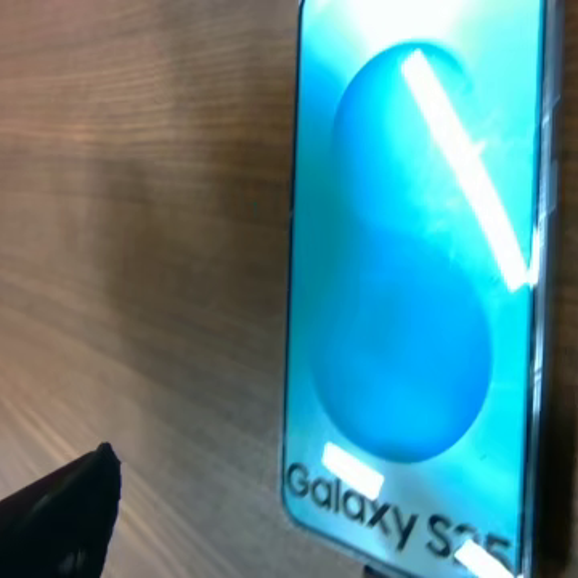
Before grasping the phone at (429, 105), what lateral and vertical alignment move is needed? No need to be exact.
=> You point straight at the phone after moving 16 mm to the right and 60 mm up.
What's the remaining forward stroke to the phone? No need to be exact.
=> For the fingertips to be even with the phone, the arm must advance 47 mm.
